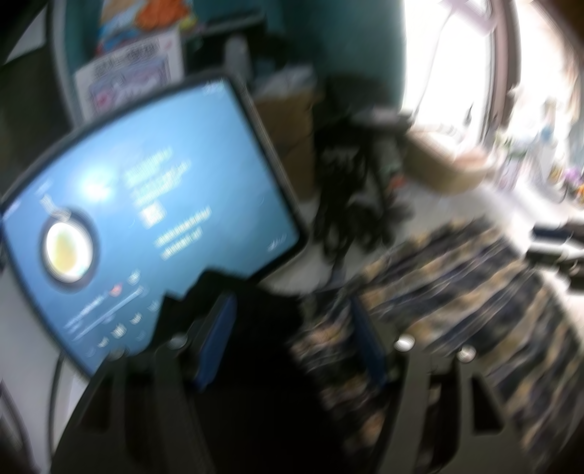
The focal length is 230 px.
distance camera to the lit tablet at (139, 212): 123 mm
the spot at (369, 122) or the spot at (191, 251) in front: the spot at (191, 251)
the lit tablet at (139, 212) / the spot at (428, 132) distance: 359 mm
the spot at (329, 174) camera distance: 253 mm
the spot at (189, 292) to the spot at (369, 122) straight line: 228 mm
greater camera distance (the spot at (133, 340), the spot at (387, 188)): the spot at (387, 188)
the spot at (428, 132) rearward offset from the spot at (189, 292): 126 mm
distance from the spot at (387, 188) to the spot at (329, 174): 73 mm
